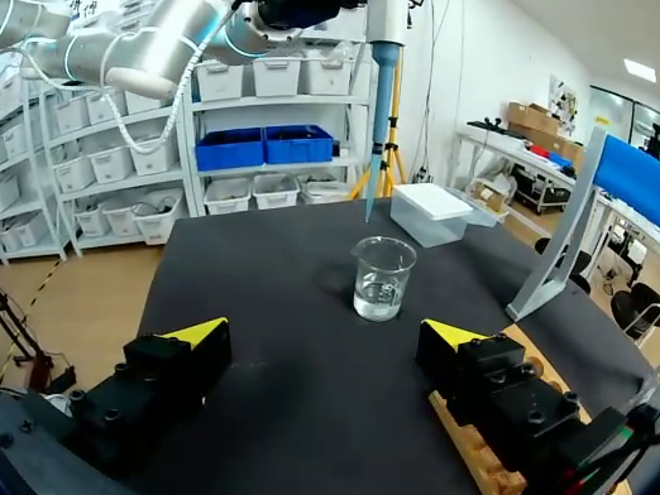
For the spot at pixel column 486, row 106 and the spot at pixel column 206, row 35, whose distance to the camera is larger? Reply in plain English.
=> The spot at pixel column 486, row 106 is the farther one.
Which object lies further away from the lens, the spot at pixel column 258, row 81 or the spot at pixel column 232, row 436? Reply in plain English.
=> My answer is the spot at pixel column 258, row 81.
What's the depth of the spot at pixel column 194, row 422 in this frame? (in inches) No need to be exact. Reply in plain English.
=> The spot at pixel column 194, row 422 sits about 7 inches away.
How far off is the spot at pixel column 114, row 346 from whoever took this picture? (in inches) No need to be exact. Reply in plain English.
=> The camera is 37 inches from the spot at pixel column 114, row 346.
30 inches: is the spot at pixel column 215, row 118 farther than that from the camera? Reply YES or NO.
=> YES
